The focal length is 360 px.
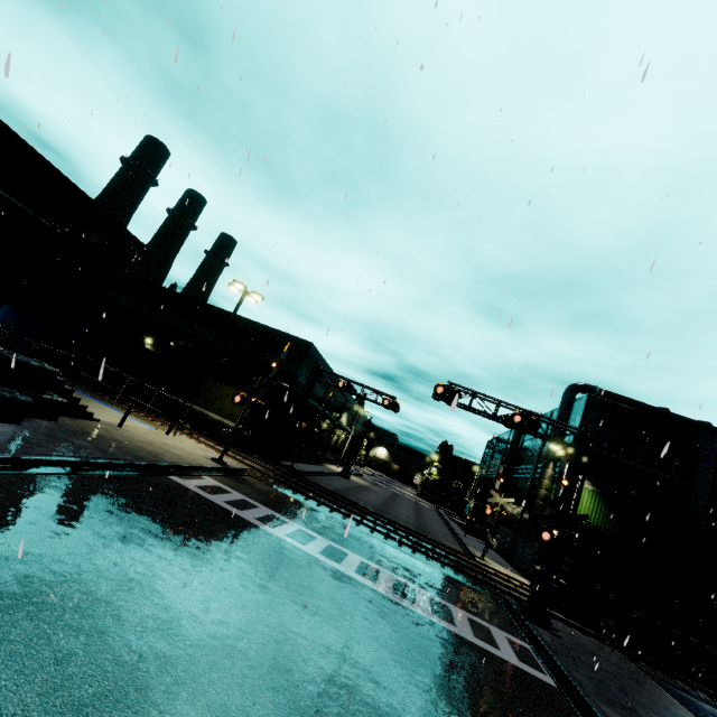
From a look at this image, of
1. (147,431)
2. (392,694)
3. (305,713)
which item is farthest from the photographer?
(147,431)

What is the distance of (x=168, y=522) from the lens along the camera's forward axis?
9.79 metres

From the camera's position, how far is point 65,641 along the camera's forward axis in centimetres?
474

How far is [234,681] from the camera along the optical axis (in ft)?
17.5

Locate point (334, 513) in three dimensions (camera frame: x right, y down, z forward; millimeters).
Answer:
(-1361, 8764, 20250)

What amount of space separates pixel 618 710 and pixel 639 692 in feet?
12.1

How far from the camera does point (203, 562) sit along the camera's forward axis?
843 cm

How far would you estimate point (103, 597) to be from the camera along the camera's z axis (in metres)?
5.85

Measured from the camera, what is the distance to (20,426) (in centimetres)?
1133

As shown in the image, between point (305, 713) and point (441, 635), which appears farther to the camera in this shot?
point (441, 635)

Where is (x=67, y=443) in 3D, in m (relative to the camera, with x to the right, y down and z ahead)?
(-9.50, 2.76, 11.72)

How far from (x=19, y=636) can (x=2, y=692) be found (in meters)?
0.87

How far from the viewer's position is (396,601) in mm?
11484

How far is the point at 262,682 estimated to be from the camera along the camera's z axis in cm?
554

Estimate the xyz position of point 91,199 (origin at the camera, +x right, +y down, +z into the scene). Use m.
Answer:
(-15.91, -9.44, 21.34)

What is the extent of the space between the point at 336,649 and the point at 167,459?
11.1 m

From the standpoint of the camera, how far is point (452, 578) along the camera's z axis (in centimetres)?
1792

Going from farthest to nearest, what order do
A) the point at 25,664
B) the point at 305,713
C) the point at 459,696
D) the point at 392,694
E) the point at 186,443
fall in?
the point at 186,443 > the point at 459,696 > the point at 392,694 > the point at 305,713 > the point at 25,664

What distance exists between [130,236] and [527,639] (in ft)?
101

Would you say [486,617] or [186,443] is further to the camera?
[186,443]

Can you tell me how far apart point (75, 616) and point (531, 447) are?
41760 mm

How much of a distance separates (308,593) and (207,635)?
3.75 m
